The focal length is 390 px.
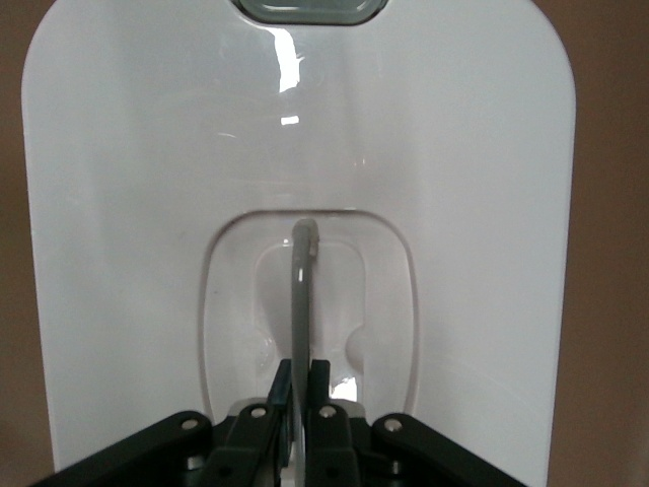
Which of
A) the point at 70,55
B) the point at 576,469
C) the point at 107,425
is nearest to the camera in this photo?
the point at 70,55

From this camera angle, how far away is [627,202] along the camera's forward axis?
16.45 inches

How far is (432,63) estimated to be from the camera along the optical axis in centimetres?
15.1

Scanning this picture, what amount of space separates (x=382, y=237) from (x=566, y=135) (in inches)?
3.37

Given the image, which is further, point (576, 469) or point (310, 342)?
point (576, 469)

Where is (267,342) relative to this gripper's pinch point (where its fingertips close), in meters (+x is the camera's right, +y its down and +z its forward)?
(-0.015, -0.022, 0.002)

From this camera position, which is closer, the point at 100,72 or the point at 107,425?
the point at 100,72

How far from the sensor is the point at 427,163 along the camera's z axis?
6.22 inches

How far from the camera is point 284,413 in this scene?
126 millimetres

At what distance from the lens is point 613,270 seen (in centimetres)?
43.1

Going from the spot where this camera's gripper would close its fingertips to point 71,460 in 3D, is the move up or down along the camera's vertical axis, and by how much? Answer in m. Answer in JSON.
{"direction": "down", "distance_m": 0.035}

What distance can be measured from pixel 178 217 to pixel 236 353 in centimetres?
6.2

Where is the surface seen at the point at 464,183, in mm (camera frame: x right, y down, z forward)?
(56, -26, 159)

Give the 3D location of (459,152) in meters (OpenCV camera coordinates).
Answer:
(0.053, -0.038, 0.158)

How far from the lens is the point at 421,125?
0.156 meters

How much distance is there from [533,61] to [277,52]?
0.100m

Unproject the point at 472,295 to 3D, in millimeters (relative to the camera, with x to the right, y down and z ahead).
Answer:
(61, 20, 166)

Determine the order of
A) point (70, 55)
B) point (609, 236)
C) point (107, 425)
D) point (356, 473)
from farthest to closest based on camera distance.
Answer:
point (609, 236), point (107, 425), point (70, 55), point (356, 473)

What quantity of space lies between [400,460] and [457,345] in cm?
7.7

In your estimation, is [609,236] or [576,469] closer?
[609,236]

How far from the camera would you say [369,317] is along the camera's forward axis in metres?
0.167

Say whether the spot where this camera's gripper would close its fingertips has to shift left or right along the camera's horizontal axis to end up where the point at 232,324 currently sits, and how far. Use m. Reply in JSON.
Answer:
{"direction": "left", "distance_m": 0.030}

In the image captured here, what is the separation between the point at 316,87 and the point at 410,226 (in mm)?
66

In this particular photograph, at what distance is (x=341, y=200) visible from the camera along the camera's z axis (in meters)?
0.159

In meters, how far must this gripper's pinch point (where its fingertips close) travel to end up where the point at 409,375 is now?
0.047

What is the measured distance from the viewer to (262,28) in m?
0.146

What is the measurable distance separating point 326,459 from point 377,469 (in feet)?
0.087
